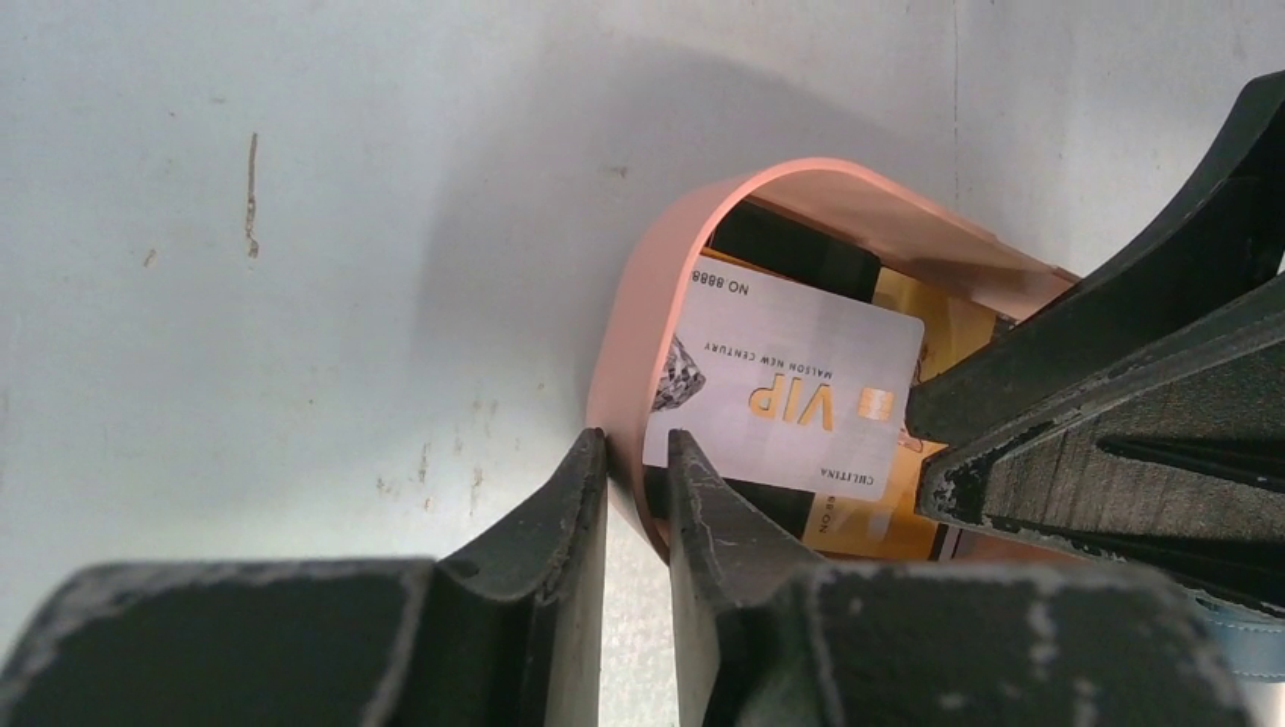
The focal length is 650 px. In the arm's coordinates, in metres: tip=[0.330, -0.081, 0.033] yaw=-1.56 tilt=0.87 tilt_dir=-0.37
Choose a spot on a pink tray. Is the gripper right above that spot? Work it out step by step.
Pink tray: pixel (622, 347)
Spot straight below the gripper: (599, 424)
Offset right in the picture ≈ -0.004 m
Offset up in the picture ≈ 0.022 m
Picture right, in the arm's axes = (cos(yaw), sin(yaw)) = (cos(-1.56), sin(-1.56)) = (0.011, -1.000)
Picture up, in the arm's axes = (-sin(yaw), cos(yaw)) = (1.000, 0.011)
Move = offset right * picture right + offset up * picture up = -0.004 * (0.011, -1.000) + 0.022 * (1.000, 0.011) = (0.022, 0.004) m
Goal = tip + move = (0.330, -0.081) + (0.022, 0.004) = (0.352, -0.077) m
Length of the move = sqrt(0.022^2 + 0.004^2) = 0.022 m
Lined up (within 0.02 m)? 0.022 >= 0.02, so no
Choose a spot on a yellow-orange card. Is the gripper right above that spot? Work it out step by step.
Yellow-orange card: pixel (947, 326)
Spot straight below the gripper: (599, 424)
Offset right in the picture ≈ 0.106 m
Offset up in the picture ≈ 0.024 m
Picture right, in the arm's axes = (cos(yaw), sin(yaw)) = (cos(-1.56), sin(-1.56)) = (0.011, -1.000)
Picture up, in the arm's axes = (-sin(yaw), cos(yaw)) = (1.000, 0.011)
Move = offset right * picture right + offset up * picture up = 0.106 * (0.011, -1.000) + 0.024 * (1.000, 0.011) = (0.025, -0.106) m
Goal = tip + move = (0.330, -0.081) + (0.025, -0.106) = (0.355, -0.187) m
Length of the move = sqrt(0.025^2 + (-0.106)^2) = 0.109 m
Lined up (within 0.02 m)? 0.109 >= 0.02, so no
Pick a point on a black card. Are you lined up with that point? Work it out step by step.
Black card: pixel (788, 249)
Spot straight below the gripper: (599, 424)
Offset right in the picture ≈ 0.048 m
Offset up in the picture ≈ 0.045 m
Picture right, in the arm's axes = (cos(yaw), sin(yaw)) = (cos(-1.56), sin(-1.56)) = (0.011, -1.000)
Picture up, in the arm's axes = (-sin(yaw), cos(yaw)) = (1.000, 0.011)
Move = offset right * picture right + offset up * picture up = 0.048 * (0.011, -1.000) + 0.045 * (1.000, 0.011) = (0.046, -0.048) m
Goal = tip + move = (0.330, -0.081) + (0.046, -0.048) = (0.376, -0.129) m
Length of the move = sqrt(0.046^2 + (-0.048)^2) = 0.066 m
Lined up (within 0.02 m)? 0.066 >= 0.02, so no
